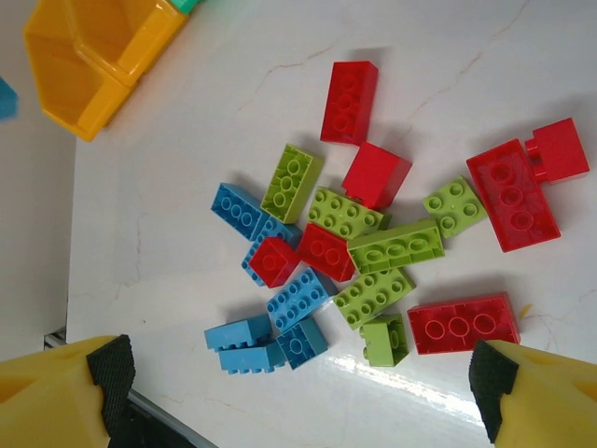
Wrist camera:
Question: Does the lime green brick at pixel [454, 205] have to move left or right to be centred horizontally in the picture?
a) right
b) left
Answer: b) left

Question: Choose right or left: where is the red lego at pixel [353, 83] relative to the gripper jaws in the photo?
a) right
b) left
Answer: a) right

Question: Which side is the lime green brick at pixel [454, 205] on compared to the lime-green lego at pixel [299, 167] in the image, right or left?
a) right
b) left
Answer: a) right

Question: Which way, up or down in the image, would the lime green brick at pixel [454, 205] have to slide to end up at the red lego at pixel [353, 83]?
a) up
b) down
Answer: a) up

